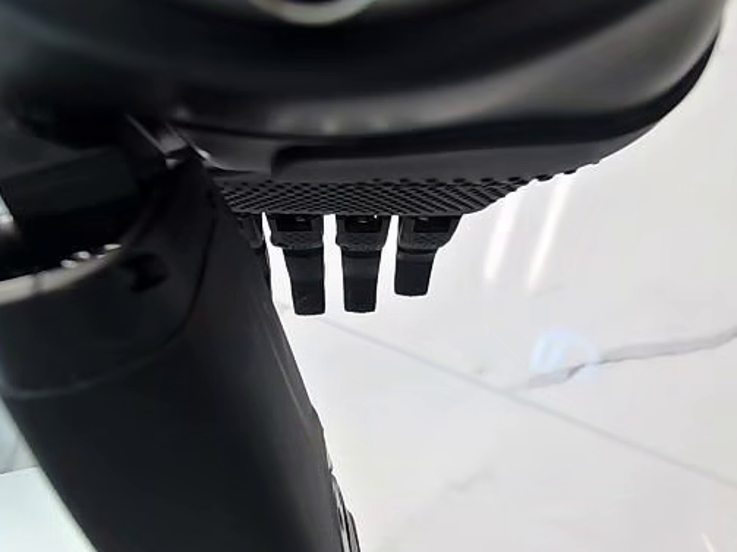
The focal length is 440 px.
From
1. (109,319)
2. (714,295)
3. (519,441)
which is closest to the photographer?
(109,319)

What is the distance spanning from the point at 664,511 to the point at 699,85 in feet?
1.220

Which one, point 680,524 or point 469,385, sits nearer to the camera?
point 680,524

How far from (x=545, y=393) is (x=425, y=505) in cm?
22.1

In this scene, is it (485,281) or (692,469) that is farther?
(485,281)

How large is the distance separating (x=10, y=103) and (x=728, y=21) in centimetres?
50.4

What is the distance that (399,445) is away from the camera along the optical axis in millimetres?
592

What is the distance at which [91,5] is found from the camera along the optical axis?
0.043 m

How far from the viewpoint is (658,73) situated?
0.065m

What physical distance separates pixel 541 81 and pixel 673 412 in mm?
445

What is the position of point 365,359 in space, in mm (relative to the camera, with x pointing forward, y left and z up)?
(627, 5, -118)

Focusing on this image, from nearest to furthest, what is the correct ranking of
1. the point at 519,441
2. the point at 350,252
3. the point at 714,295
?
the point at 350,252 < the point at 714,295 < the point at 519,441

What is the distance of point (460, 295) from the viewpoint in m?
0.526

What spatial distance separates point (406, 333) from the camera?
577mm

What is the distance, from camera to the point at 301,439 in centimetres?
6.6

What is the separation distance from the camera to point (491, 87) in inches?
2.47

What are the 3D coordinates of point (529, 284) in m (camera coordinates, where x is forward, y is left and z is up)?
(0.475, -0.168, -0.009)

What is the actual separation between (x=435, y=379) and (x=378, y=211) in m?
0.474

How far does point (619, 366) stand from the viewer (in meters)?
0.432

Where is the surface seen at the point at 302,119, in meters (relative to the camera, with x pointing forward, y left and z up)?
(0.062, 0.009, 0.022)

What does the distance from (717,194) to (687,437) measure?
0.208 m

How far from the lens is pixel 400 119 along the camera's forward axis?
66 millimetres

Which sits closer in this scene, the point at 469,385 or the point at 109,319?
the point at 109,319
